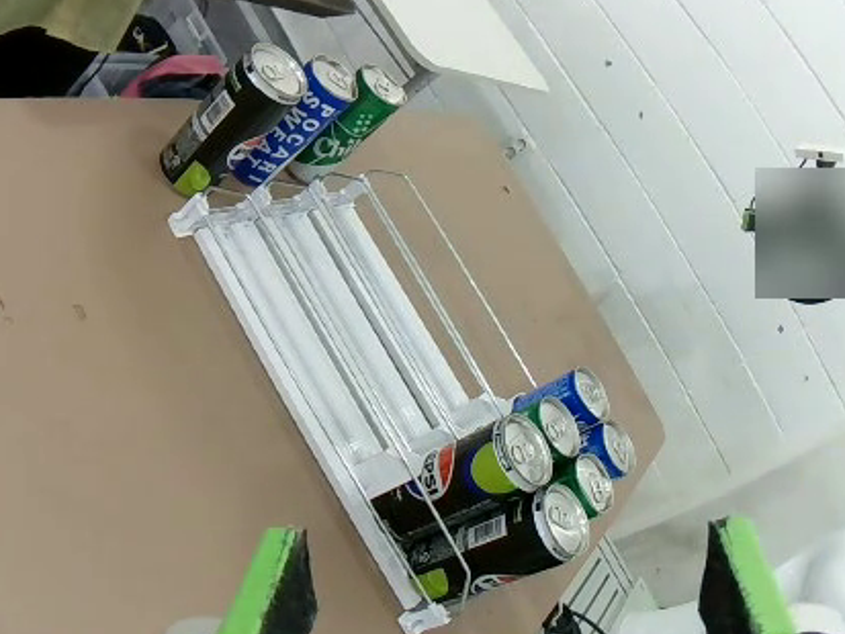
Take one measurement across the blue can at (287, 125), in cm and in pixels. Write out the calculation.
True span ≈ 13.2 cm
Endpoints: (235, 177), (345, 68)
Span in the image = √((345 - 235)² + (177 - 68)²) = 155 px
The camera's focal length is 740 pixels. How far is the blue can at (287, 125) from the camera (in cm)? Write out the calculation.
Depth = focal length × true span / span in the image = 740 × 13.2 / 155 = 63.0 cm
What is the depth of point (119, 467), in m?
0.44
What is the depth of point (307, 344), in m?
0.61
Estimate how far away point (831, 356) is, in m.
1.70
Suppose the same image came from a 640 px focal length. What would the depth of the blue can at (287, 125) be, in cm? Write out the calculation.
Depth = focal length × true span / span in the image = 640 × 13.2 / 155 = 54.5 cm
